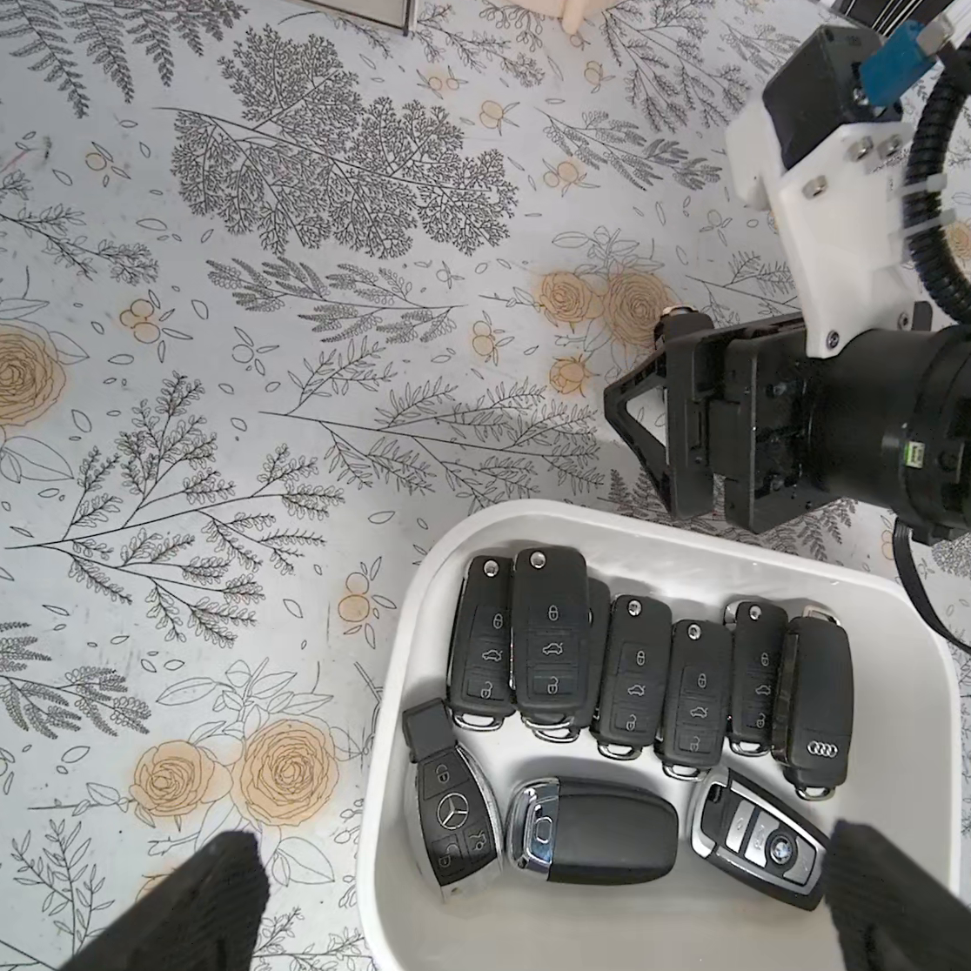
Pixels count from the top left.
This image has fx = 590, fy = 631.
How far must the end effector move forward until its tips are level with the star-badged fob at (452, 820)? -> 100 mm
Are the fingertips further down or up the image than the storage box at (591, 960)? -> up
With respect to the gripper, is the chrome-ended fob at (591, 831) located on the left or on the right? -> right
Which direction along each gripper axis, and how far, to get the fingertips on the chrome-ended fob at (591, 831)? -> right: 25 mm / down: 141 mm / forward: 109 mm
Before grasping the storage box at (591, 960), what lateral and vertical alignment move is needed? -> right: 22 mm / down: 157 mm
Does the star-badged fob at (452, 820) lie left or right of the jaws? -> left
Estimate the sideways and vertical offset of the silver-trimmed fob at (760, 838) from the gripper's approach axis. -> right: 107 mm / down: 162 mm
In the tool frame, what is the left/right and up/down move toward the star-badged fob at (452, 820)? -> left: 33 mm / down: 123 mm
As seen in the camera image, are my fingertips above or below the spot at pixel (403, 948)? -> above
